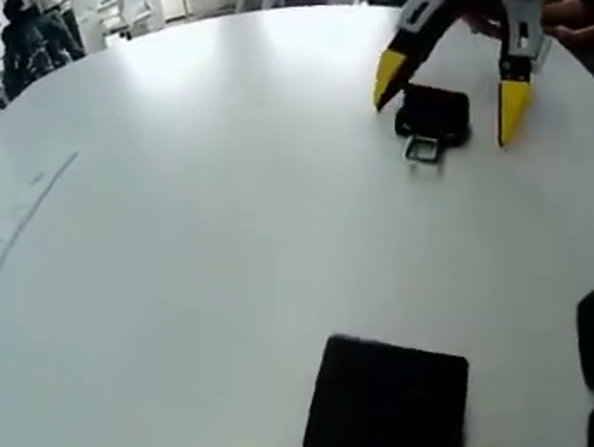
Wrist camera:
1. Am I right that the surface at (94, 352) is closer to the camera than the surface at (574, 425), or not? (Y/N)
N
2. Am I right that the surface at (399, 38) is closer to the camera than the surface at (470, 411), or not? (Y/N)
N
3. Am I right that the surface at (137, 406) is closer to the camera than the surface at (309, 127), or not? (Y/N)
Y
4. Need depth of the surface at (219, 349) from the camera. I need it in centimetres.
15.3
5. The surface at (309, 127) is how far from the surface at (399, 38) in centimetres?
9.9
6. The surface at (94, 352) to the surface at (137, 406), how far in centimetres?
4.3
